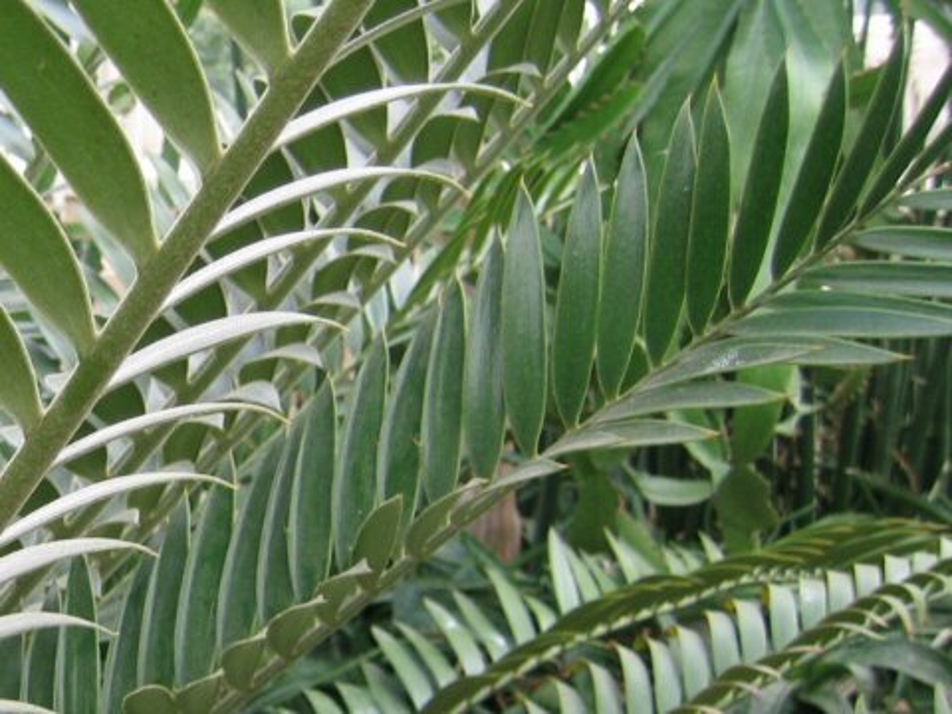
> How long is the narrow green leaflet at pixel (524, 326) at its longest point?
The length of the narrow green leaflet at pixel (524, 326) is about 140 millimetres.
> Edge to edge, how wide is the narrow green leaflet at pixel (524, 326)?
To grasp the narrow green leaflet at pixel (524, 326), the gripper must open about 22 millimetres.
